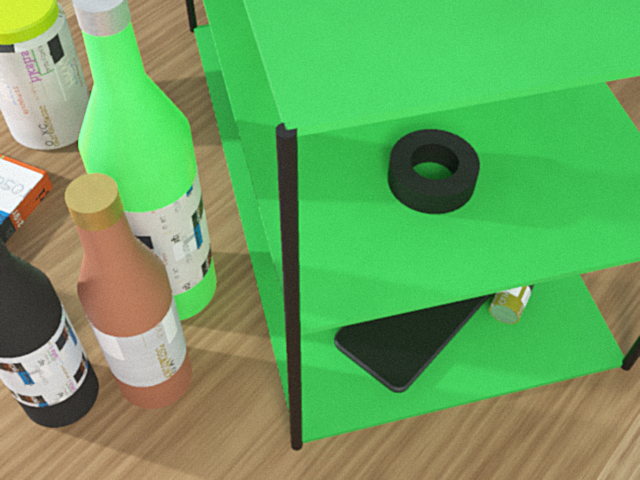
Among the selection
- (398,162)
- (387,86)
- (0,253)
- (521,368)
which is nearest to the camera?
(387,86)

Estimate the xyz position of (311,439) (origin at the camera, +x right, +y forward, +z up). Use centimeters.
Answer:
(-0.7, 59.9, -15.3)

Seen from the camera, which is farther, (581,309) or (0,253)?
(581,309)

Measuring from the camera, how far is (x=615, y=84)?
845 mm

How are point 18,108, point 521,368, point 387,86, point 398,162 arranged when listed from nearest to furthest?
1. point 387,86
2. point 398,162
3. point 521,368
4. point 18,108

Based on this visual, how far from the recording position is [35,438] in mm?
601

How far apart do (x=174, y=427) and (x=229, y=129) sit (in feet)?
1.043

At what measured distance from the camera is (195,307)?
661 millimetres

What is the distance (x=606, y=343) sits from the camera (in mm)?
650

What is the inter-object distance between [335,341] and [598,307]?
0.233 metres

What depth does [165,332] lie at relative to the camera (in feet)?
1.787

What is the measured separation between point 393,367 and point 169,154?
0.250 metres

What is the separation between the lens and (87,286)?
49.8 cm

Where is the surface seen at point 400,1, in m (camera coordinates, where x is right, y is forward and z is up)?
(0.039, 0.374, 0.115)

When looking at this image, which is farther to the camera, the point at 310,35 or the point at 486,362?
the point at 486,362

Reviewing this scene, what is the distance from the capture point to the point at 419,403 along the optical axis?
61.7cm

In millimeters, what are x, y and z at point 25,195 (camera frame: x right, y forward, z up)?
(-270, 713, 41)

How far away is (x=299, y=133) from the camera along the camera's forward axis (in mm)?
327

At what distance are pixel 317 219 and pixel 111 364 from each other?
0.193 metres

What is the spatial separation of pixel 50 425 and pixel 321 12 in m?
0.402

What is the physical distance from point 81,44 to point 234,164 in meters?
0.259

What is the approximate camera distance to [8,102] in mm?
725

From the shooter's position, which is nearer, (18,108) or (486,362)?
(486,362)
